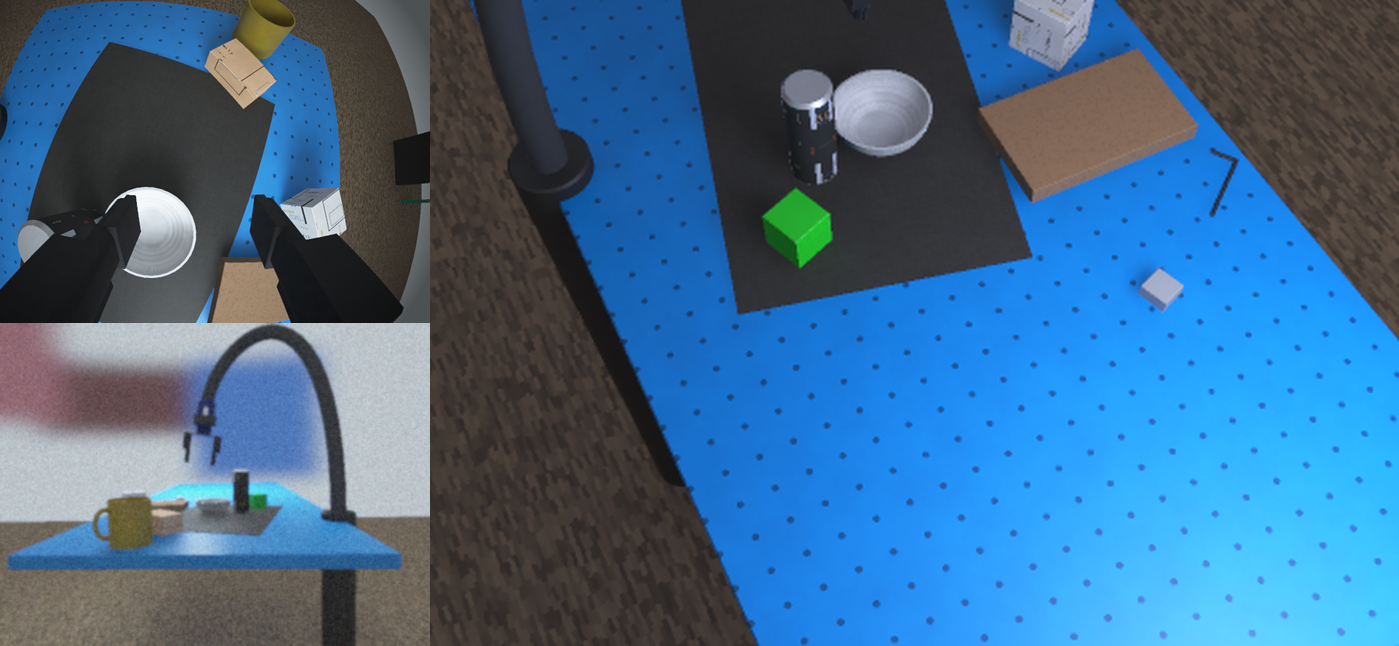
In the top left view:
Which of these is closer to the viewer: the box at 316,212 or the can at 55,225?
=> can
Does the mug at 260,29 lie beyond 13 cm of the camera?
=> yes
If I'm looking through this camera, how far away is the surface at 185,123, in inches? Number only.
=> 10.9
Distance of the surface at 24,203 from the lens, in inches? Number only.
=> 7.7
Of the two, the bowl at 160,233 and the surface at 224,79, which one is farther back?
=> surface at 224,79
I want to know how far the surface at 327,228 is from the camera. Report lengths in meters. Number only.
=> 0.231
